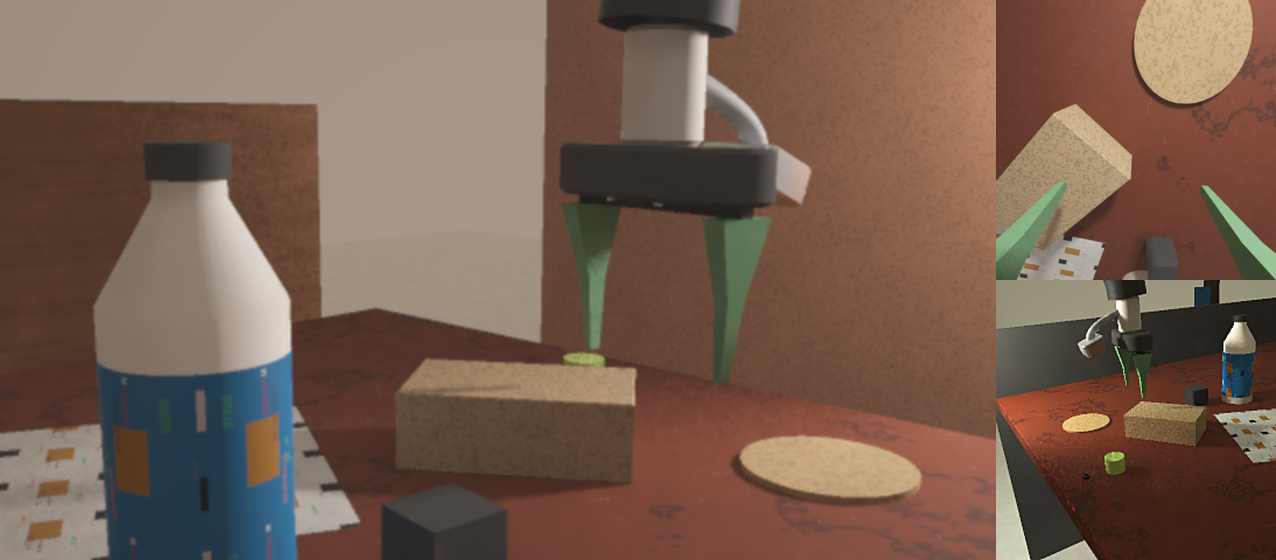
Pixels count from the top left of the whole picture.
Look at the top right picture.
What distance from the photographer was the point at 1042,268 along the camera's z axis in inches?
9.75

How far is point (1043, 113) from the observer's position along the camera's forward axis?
155 mm

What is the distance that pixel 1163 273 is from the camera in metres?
0.192

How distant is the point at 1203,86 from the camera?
0.142m

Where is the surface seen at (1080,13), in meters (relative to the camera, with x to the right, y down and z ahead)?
(-0.045, -0.103, 0.125)

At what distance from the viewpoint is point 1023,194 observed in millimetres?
136

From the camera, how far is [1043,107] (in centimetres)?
15.2

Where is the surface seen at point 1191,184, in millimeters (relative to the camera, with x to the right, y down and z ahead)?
(69, 55, 188)

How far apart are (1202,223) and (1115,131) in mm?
177

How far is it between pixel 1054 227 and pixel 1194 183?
160 mm

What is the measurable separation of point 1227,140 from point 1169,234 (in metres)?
0.155

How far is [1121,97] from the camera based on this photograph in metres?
0.149

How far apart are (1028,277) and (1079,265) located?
95 millimetres

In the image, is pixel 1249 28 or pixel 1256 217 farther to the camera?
pixel 1256 217

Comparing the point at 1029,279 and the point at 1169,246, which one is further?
the point at 1029,279

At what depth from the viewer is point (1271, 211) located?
0.205 metres

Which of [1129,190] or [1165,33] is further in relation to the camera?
[1129,190]
